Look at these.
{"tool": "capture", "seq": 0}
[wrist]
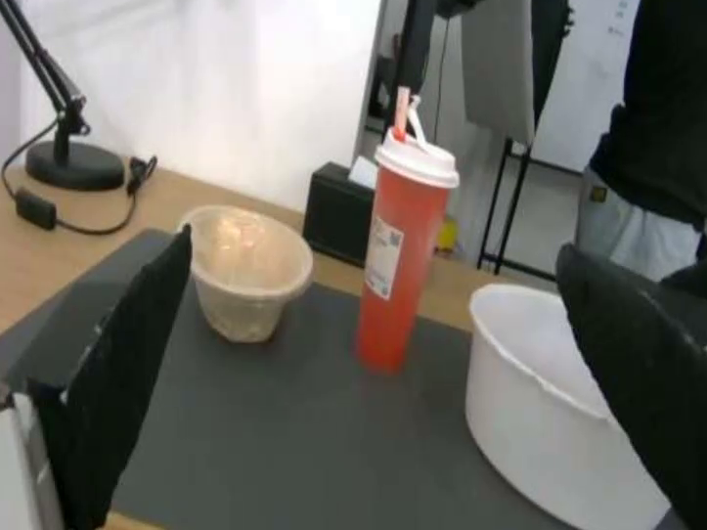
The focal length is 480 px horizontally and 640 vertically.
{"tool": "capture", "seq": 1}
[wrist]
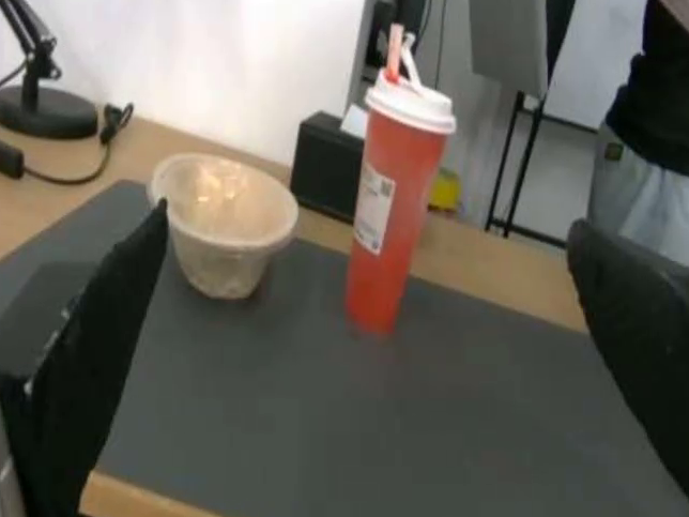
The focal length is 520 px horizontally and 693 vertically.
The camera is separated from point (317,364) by 18.5 inches.
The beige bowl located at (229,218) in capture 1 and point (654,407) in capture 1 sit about 20.7 inches from each other.
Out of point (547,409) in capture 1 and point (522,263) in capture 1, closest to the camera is point (547,409) in capture 1.
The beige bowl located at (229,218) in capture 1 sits 23.3 inches from the camera.
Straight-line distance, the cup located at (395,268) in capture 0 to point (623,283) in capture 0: 15.3 inches.
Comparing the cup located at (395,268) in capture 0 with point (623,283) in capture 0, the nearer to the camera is point (623,283) in capture 0.
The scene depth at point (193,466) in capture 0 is 13.7 inches.
